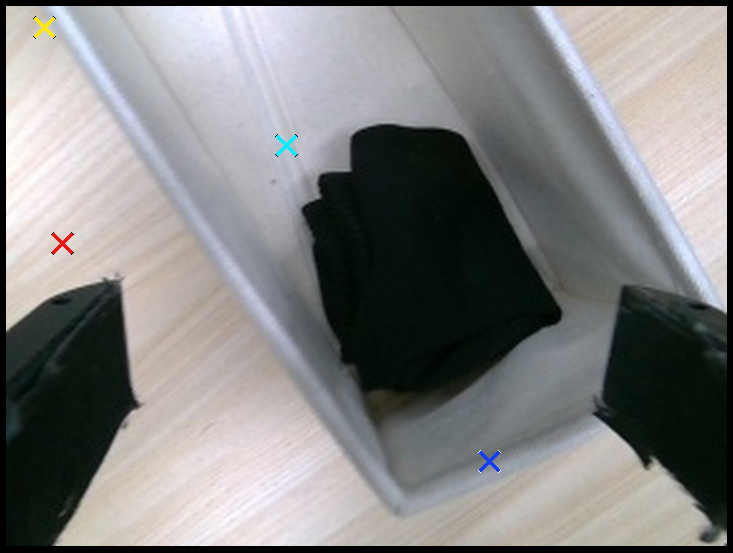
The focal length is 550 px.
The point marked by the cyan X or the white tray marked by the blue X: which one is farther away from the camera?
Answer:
point marked by the cyan X
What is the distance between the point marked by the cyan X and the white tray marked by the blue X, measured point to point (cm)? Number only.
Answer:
15.1
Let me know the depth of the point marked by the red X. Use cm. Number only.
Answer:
23.4
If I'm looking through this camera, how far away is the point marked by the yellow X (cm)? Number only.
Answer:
22.9
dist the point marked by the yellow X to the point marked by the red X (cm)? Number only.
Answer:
9.6
